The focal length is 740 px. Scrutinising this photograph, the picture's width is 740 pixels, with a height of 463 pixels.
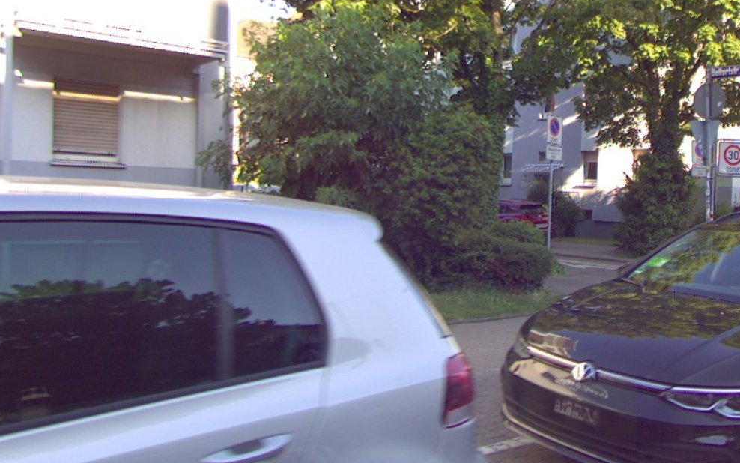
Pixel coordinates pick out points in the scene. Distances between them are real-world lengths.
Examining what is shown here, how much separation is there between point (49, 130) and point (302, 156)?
487cm

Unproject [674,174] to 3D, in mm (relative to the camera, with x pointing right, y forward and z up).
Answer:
(8297, 19469, 1477)

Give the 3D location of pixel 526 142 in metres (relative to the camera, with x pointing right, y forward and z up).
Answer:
(6.90, 31.96, 3.73)

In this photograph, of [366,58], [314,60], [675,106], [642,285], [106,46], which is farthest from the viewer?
[675,106]

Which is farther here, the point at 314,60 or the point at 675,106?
the point at 675,106

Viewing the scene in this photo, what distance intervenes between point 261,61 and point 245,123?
96 centimetres

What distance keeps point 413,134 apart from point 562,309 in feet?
21.1

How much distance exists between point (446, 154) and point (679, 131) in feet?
39.1

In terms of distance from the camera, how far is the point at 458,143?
10110 mm

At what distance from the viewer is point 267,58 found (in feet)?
33.8

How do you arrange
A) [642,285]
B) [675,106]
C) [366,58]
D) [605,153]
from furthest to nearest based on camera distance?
1. [605,153]
2. [675,106]
3. [366,58]
4. [642,285]

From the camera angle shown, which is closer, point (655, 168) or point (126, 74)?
point (126, 74)

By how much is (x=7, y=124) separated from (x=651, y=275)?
1077 centimetres

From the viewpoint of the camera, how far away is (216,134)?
554 inches

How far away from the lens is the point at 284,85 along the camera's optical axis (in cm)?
1037

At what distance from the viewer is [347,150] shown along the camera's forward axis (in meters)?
10.5

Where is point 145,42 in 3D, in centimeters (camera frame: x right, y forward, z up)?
(-341, 1183, 281)

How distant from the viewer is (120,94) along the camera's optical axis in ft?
43.4

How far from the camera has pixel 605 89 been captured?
23279mm

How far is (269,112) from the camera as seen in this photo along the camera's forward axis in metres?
10.6

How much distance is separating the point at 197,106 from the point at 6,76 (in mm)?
3464

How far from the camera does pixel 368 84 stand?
32.9 ft
